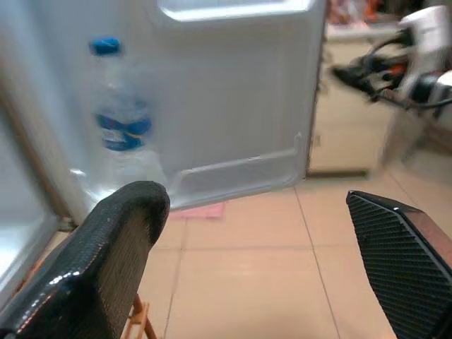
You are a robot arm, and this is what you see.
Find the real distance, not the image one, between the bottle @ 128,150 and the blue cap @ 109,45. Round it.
11 centimetres
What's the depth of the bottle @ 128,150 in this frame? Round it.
33 centimetres
